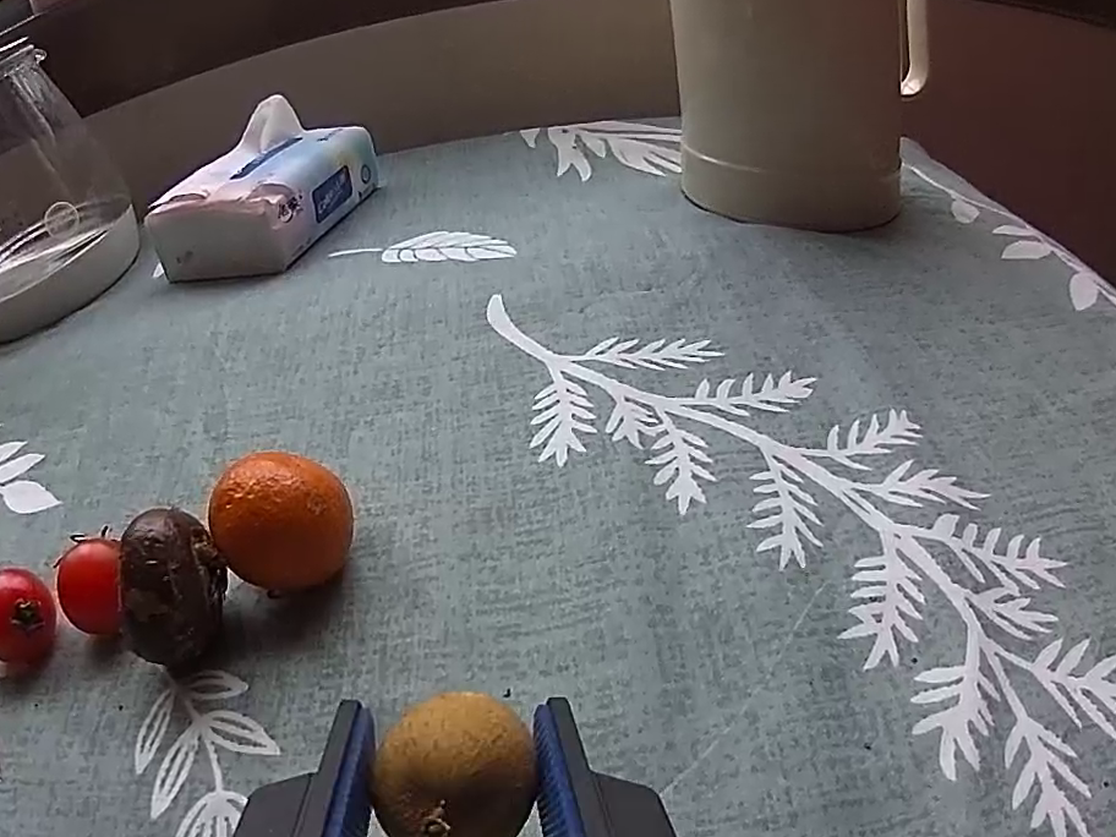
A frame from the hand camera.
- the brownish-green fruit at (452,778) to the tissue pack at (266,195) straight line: 35.6 centimetres.
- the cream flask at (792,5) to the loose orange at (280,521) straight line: 31.6 centimetres.
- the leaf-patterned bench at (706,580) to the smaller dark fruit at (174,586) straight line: 13.3 centimetres.
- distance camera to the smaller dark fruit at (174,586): 18.1 centimetres.
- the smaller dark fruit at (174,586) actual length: 4.3 centimetres.
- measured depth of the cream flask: 25.6 centimetres.
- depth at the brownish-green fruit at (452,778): 10.6 centimetres.
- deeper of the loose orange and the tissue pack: The tissue pack.
